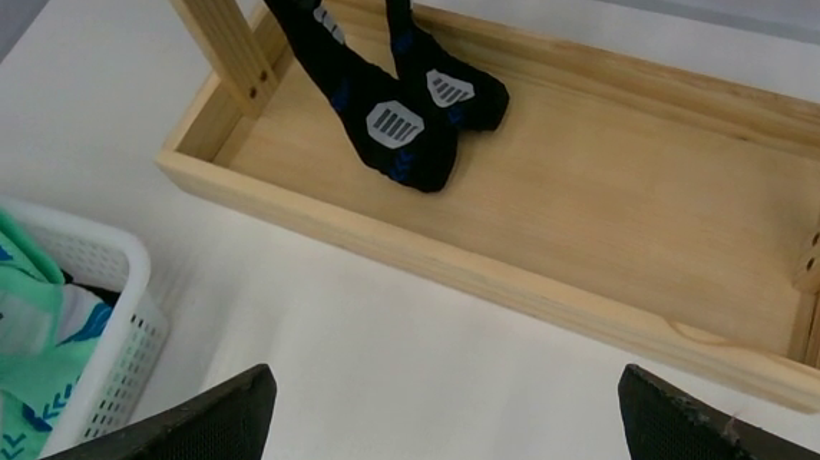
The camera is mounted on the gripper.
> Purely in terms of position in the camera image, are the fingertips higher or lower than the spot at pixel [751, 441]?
higher
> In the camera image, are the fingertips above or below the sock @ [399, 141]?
below
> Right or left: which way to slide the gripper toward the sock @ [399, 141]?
left
